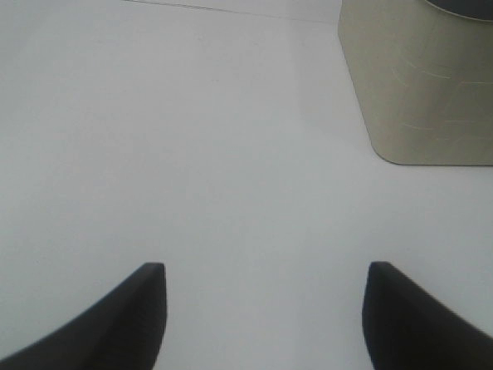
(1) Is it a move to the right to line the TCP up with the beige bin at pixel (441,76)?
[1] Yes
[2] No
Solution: [1]
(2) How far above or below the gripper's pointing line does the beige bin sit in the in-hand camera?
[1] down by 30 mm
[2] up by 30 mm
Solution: [2]
